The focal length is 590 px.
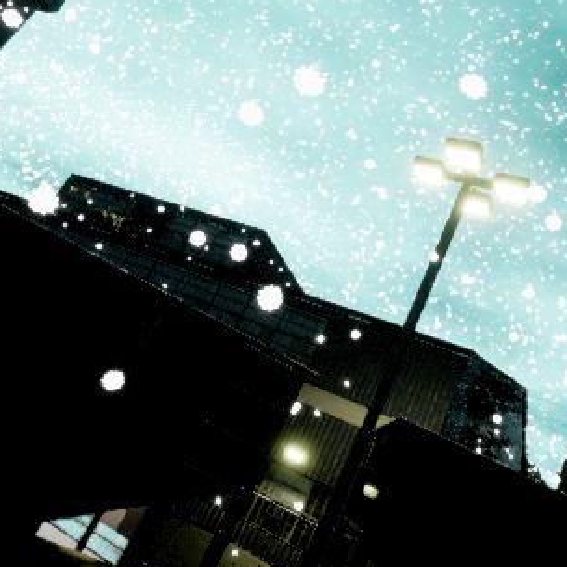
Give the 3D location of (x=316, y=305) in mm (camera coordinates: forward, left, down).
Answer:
(17092, -1037, 573)

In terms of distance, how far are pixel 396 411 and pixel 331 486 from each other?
7.50ft

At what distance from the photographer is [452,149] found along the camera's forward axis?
35.3ft

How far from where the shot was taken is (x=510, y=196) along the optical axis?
11.2 meters

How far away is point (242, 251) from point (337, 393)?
418 inches

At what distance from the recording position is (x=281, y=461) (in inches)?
617

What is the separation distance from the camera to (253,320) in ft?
58.7

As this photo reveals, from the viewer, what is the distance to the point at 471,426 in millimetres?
17378

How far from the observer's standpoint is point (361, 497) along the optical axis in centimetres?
713

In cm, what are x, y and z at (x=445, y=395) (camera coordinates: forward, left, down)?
(1465, -403, 270)

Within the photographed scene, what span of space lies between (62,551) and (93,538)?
1048cm

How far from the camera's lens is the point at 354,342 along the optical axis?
53.1ft

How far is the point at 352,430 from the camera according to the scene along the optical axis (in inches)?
600

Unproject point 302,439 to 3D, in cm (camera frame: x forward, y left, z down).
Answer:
(1569, -59, 383)

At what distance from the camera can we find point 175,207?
990 inches
